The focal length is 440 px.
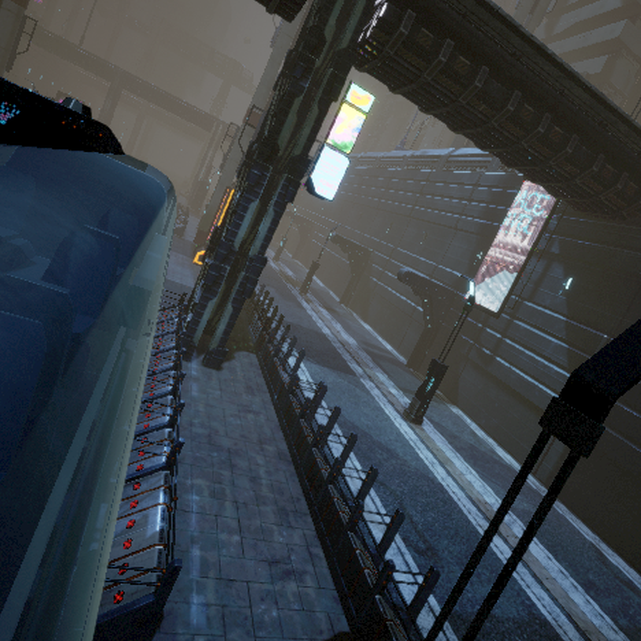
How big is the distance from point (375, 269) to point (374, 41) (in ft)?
72.9

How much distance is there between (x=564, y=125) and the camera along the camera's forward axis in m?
13.4

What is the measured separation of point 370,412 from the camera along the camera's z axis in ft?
50.9

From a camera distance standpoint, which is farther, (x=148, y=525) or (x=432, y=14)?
(x=432, y=14)

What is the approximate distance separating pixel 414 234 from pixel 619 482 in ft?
65.3

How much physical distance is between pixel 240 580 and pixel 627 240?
17.0 meters

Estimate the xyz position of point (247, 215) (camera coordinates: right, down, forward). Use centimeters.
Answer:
(-199, -291, 1199)

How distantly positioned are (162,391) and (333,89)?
8758 mm

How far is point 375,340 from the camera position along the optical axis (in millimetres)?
27827

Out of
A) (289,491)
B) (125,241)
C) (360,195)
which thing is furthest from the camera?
(360,195)

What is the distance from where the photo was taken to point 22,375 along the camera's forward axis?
2058 millimetres

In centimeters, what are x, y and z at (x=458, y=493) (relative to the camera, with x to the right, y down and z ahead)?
(393, 486, 1259)

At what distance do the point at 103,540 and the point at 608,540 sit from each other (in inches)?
579

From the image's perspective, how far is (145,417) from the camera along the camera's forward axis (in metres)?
8.68

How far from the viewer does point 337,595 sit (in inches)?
288

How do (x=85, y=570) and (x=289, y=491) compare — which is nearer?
(x=85, y=570)

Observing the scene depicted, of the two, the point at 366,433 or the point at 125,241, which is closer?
the point at 125,241

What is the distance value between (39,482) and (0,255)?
2.65 m

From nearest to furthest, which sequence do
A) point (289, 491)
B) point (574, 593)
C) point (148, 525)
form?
1. point (148, 525)
2. point (289, 491)
3. point (574, 593)

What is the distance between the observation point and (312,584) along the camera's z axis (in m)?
7.32

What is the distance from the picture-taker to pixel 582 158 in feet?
45.5

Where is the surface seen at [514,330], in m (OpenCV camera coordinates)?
(8.71, 0.41, 19.37)

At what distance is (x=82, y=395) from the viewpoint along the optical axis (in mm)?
6757
